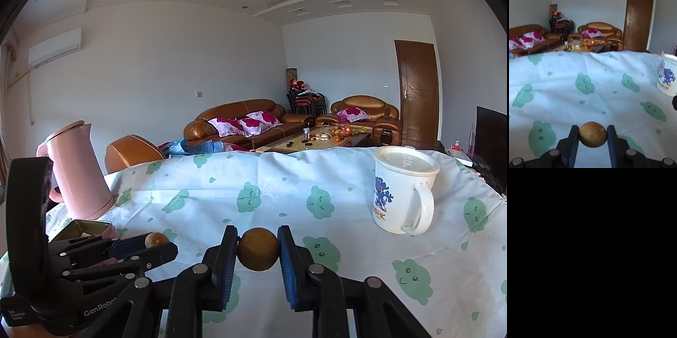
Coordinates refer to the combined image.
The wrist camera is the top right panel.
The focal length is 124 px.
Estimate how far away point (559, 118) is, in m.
0.21
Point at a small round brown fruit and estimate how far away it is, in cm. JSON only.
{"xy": [593, 137], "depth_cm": 10.3}
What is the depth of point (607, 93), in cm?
27.8
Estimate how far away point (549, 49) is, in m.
2.46
